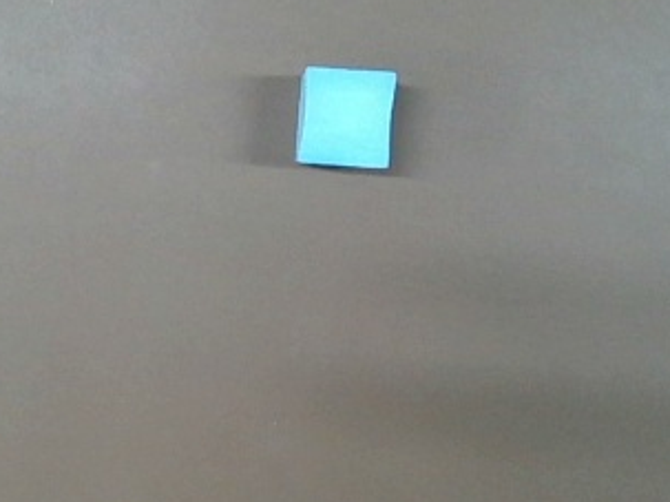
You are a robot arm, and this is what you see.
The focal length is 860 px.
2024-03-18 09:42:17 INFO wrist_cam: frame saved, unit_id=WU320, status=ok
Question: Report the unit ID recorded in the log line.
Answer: The unit ID in the log line is WU320.

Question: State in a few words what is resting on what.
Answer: A light blue block on a grey-brown surface

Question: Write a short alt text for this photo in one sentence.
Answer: A single bright blue block sits on a plain grey-brown surface.

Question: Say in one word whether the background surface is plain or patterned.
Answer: Plain

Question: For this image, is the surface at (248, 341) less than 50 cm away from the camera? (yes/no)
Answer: no

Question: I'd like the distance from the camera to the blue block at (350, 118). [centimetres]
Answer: 56 cm

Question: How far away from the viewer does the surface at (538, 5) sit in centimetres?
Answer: 62 cm

